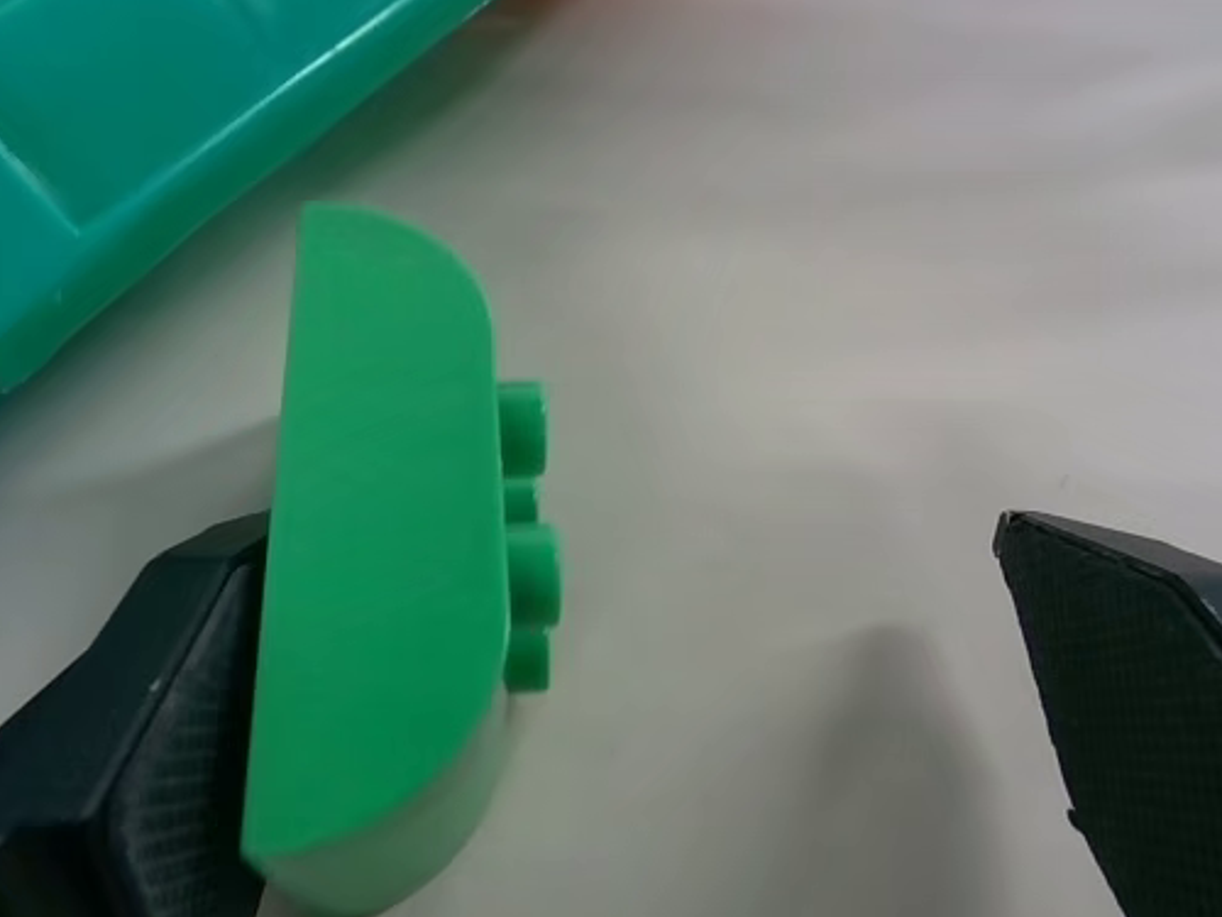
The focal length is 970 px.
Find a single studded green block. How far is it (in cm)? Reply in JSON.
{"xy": [380, 570], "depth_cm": 7.4}
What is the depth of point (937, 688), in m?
0.106
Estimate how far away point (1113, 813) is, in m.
0.077
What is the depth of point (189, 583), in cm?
6.9
